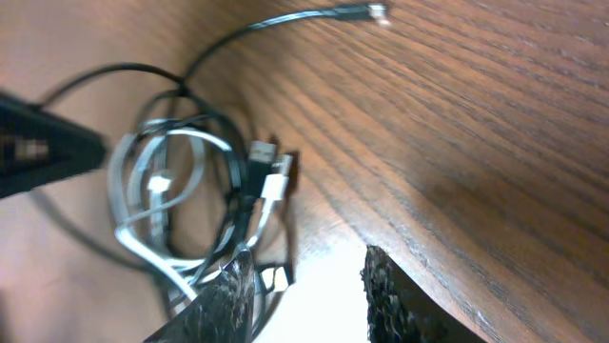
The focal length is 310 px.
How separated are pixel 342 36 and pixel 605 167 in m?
0.131

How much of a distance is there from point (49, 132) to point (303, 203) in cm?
12.4

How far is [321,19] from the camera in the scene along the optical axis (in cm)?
18.3

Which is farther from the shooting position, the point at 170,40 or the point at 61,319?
the point at 61,319

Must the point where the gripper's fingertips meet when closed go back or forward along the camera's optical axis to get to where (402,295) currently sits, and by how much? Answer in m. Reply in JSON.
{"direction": "back", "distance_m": 0.025}

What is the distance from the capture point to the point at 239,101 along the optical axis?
209mm

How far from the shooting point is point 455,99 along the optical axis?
13.9cm

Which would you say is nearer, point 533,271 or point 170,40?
point 533,271

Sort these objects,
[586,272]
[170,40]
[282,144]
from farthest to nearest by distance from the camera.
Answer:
[170,40], [282,144], [586,272]

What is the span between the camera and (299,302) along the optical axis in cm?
16.7

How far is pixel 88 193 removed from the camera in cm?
29.8

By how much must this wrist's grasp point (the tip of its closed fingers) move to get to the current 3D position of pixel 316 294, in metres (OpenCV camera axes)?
(0.008, 0.031, 0.068)

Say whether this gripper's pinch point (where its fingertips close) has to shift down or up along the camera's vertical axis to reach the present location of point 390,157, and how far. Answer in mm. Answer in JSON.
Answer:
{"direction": "up", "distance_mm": 41}

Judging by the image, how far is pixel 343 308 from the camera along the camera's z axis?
0.154 m

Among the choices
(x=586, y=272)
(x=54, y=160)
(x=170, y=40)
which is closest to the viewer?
(x=586, y=272)

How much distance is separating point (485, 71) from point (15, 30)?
25.53 inches

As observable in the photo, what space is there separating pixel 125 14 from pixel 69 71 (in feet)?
0.377

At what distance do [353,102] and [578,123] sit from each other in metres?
0.093

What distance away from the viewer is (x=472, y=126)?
0.134m

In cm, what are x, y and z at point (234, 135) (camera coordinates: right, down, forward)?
(-4.5, -2.3, 20.7)

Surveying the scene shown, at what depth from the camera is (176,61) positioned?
25.1 centimetres

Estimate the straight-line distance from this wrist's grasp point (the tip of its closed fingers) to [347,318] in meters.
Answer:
0.073

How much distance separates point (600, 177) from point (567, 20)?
6.3 cm

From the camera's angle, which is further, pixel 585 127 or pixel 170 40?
pixel 170 40

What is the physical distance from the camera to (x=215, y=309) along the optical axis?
2.77 inches

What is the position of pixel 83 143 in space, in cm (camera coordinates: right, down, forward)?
(-10.5, -1.3, 14.7)

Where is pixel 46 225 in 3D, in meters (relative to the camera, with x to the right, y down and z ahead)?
(-0.283, 0.061, 0.339)
